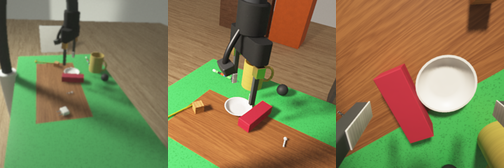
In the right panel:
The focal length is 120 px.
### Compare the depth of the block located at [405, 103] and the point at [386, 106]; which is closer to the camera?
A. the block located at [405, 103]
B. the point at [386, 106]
A.

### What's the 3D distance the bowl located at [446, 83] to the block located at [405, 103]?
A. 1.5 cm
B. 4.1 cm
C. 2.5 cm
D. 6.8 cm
D.

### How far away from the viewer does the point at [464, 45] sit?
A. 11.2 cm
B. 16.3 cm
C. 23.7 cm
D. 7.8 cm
B.

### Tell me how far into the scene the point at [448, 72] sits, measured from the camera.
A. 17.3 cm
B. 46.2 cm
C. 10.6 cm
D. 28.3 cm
A.

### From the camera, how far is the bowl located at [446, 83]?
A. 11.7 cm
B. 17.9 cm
B.

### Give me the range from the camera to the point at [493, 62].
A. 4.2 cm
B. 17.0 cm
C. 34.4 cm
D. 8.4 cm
B.

